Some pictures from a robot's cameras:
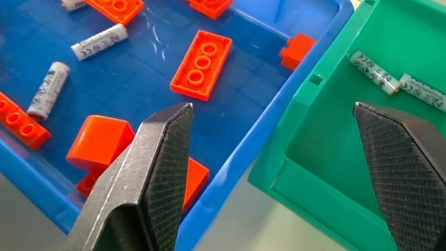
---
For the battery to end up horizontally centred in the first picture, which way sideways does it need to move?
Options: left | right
right
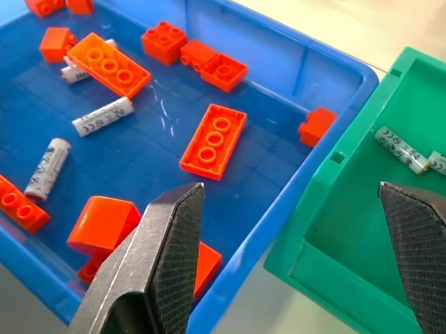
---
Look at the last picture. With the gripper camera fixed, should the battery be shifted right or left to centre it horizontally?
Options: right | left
right
